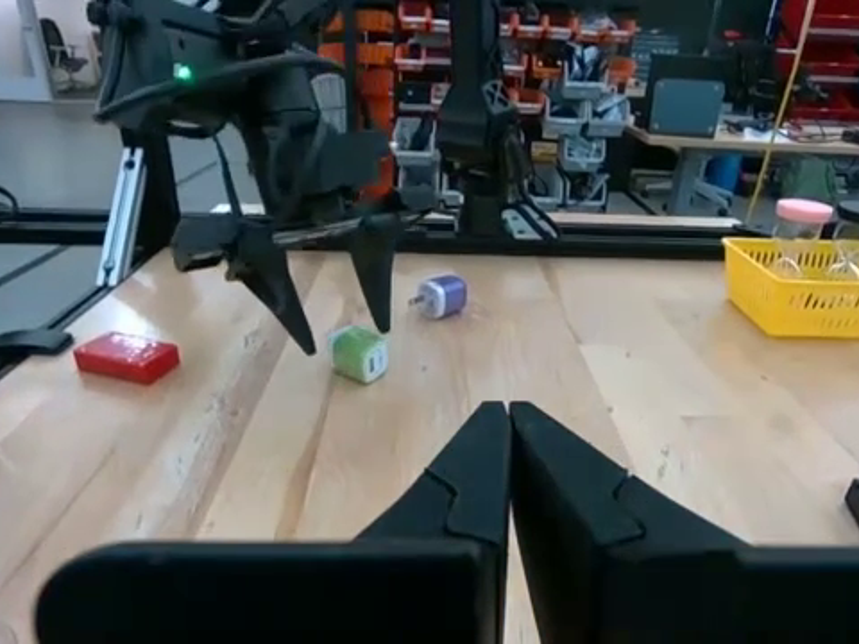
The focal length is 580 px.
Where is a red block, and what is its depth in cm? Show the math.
Location: (133, 358)
Opposite edges: (80, 347), (174, 367)
Apparent size = sqrt((174 - 80)^2 + (367 - 347)^2) = 96 px
Actual size ≈ 6.9 cm
Depth = focal length * actual size / apparent size = 580 * 6.9 / 96 = 41.7 cm
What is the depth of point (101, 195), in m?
2.931
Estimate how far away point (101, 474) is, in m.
0.317
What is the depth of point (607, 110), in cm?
209.6
